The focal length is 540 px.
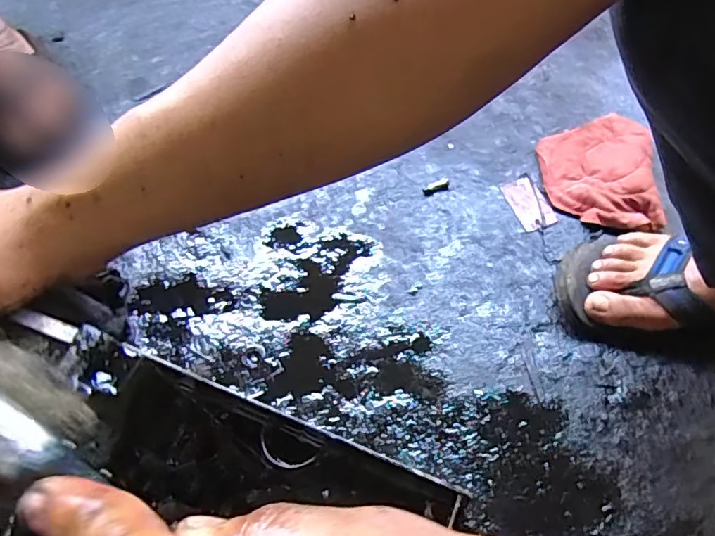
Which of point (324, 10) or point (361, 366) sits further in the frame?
point (361, 366)

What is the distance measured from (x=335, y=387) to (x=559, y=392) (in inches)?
8.26

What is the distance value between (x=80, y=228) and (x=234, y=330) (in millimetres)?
310

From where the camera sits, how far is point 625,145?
60.2cm

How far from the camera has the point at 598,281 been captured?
0.51 meters

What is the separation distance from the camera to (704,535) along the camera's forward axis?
0.41 metres

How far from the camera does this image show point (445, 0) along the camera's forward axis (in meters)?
0.20

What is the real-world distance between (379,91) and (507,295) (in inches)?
14.62

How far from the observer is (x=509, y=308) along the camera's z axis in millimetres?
536

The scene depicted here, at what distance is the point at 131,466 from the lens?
0.840 feet

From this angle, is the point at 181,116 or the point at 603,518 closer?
the point at 181,116

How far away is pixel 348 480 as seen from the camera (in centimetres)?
45.0

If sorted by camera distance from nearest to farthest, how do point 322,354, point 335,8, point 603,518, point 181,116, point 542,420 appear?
point 335,8
point 181,116
point 603,518
point 542,420
point 322,354

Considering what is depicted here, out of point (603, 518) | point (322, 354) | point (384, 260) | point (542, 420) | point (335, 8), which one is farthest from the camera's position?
point (384, 260)

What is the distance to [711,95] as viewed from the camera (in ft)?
0.76

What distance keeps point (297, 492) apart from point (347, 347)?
5.58 inches

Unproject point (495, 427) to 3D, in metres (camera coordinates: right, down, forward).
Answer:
(0.125, 0.144, 0.474)

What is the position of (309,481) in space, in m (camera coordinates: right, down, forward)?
(-0.039, 0.176, 0.447)

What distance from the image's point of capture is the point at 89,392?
220 mm

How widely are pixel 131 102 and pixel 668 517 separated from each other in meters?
0.77

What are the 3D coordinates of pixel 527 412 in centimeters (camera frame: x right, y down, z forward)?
(15.6, 13.2, 47.9)

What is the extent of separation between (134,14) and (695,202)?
2.677 ft

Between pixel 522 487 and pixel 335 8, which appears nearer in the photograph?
pixel 335 8
